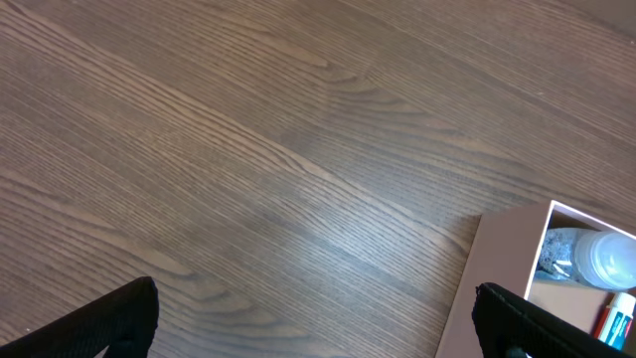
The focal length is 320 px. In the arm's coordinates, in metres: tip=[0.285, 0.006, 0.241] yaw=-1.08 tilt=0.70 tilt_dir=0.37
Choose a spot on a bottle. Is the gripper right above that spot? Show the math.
Bottle: at (586, 257)
Spot straight below the gripper: (292, 268)
Gap right in the image ≈ 0.217 m
Gap up in the image ≈ 0.013 m
Image right, in the arm's axes = (cos(yaw), sin(yaw)) = (cos(-1.08), sin(-1.08)) = (0.471, -0.882)
Image up, in the arm's axes = (-sin(yaw), cos(yaw)) = (0.882, 0.471)
Move = gap right × image right + gap up × image up = 0.217 × (0.471, -0.882) + 0.013 × (0.882, 0.471) = (0.114, -0.185) m
Goal = tip + move = (0.285, 0.006) + (0.114, -0.185) = (0.399, -0.179) m
Length of the move = √(0.114² + (-0.185)²) = 0.217 m
Lined up (within 0.02 m)? 0.217 ≥ 0.02, so no
